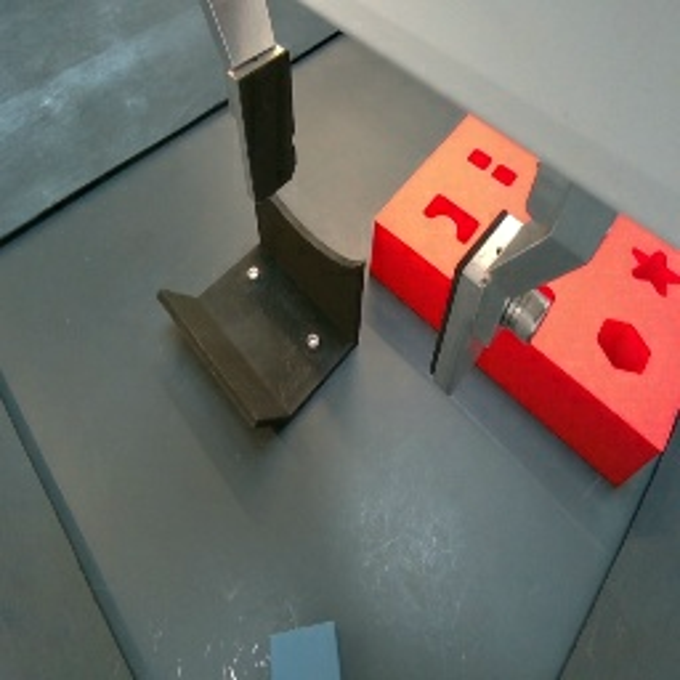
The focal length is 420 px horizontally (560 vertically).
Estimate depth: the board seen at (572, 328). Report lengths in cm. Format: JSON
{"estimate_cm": 29.2}
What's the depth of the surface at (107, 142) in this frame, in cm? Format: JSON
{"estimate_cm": 42.3}
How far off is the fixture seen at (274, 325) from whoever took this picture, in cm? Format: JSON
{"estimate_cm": 34.3}
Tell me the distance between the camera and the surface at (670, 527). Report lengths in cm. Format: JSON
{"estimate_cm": 25.9}
